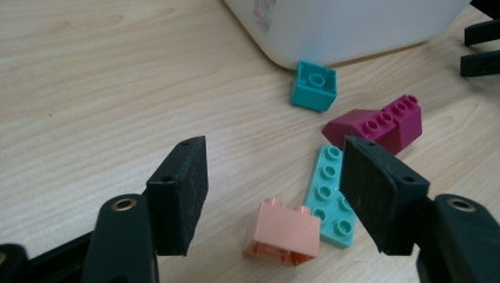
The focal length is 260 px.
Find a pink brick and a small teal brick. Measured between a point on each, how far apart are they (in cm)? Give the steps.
Pink brick: pixel (283, 241), depth ≈ 11.7 cm
Small teal brick: pixel (315, 79), depth ≈ 20.7 cm
Gap across the image ≈ 10.3 cm
Depth gap = 20.7 - 11.7 = 9.0 cm
Distance = √(gap across the image² + depth gap²) = √(10.3² + 9.0²) = 13.7 cm
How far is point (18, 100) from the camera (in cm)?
16.6
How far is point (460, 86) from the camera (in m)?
0.276
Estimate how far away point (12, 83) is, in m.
0.173
